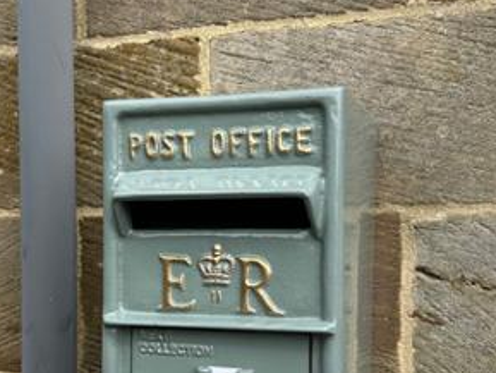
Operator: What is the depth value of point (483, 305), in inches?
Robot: 59in
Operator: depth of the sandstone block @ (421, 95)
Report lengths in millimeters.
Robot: 1501mm
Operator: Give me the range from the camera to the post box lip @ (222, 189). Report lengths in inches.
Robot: 52in
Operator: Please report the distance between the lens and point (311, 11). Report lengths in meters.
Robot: 1.54m
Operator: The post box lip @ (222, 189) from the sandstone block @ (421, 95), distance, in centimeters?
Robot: 31cm
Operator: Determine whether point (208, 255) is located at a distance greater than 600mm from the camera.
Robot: Yes
